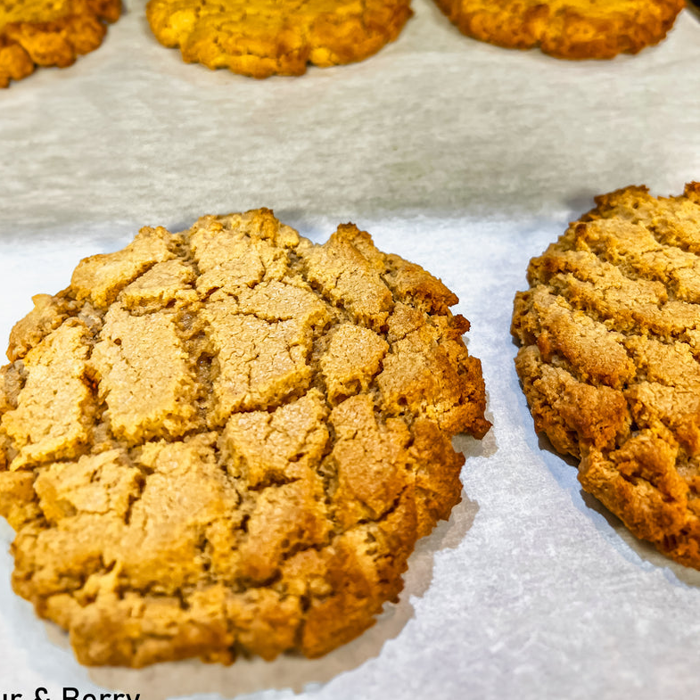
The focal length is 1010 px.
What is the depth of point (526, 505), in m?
0.188
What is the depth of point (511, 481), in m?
0.192
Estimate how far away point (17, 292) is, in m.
0.225
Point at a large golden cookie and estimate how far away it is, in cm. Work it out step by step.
Pixel: (226, 441)
Edges: (12, 545), (465, 327)
Span in pixels = sqrt((465 - 12)^2 + (545 - 327)^2) = 503 px
Real span ≈ 9.2 cm
Distance from the camera = focal length * real span / span in pixels = 1010 * 9.2 / 503 = 18.5 cm
